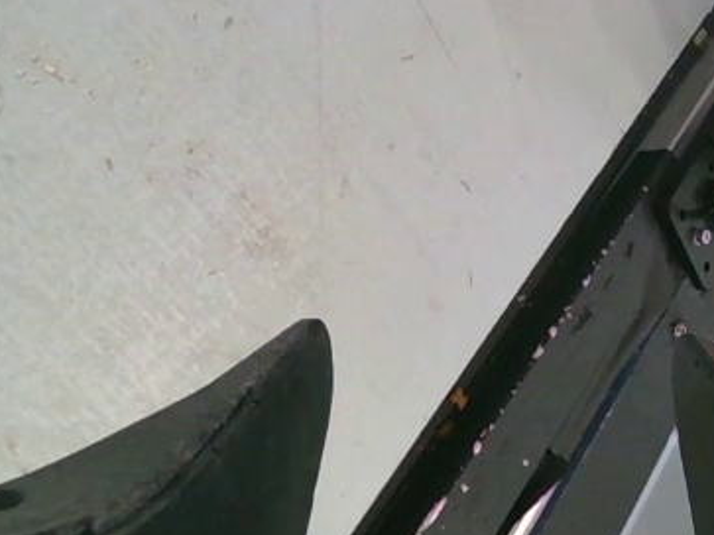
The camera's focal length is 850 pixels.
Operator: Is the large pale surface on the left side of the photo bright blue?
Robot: No, the large pale surface is a whitish grey.
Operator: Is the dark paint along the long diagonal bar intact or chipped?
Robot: Chipped in places
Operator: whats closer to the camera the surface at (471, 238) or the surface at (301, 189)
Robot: Should be the surface at (301, 189).
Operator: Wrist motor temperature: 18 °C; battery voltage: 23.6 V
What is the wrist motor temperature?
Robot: The wrist motor temperature is 18 °C.
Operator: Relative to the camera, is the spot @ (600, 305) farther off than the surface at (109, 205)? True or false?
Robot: true
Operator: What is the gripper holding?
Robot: The gripper doesn't appear to be holding anything.
